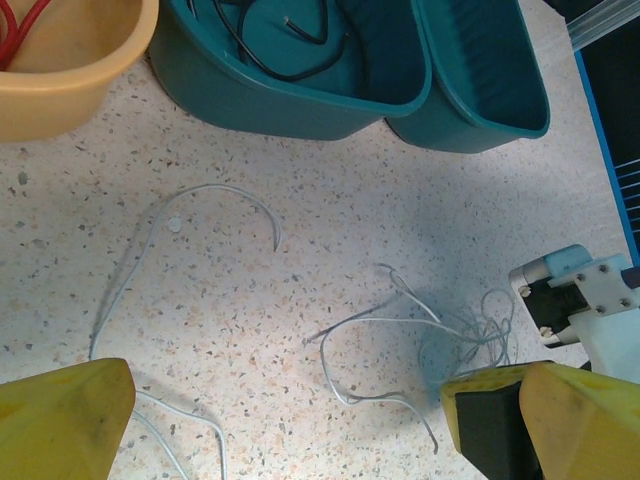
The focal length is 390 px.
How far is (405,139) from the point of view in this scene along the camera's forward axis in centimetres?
30.8

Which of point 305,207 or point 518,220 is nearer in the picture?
point 305,207

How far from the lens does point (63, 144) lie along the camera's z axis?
0.173m

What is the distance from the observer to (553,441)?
0.081 metres

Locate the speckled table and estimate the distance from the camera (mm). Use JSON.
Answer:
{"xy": [300, 180], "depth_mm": 245}

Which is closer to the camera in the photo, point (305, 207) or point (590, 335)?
point (590, 335)

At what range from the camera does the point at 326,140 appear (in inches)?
10.00

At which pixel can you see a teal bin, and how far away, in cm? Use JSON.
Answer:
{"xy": [300, 100], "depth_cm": 17.7}

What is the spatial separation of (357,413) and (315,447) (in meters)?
0.033

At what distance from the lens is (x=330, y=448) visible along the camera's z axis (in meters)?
0.212

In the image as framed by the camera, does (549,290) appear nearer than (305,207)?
Yes

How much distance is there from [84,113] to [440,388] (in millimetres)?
264

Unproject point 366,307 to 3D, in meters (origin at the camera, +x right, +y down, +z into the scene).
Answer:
(0.030, 0.044, 0.251)

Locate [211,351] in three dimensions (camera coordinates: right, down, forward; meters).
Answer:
(-0.053, 0.054, 0.188)

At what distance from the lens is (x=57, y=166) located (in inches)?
6.66

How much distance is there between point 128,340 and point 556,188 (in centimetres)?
48.8

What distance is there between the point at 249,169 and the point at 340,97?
70 mm

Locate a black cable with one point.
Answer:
[286, 77]

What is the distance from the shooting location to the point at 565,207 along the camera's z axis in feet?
1.541

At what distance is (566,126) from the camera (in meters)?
0.538
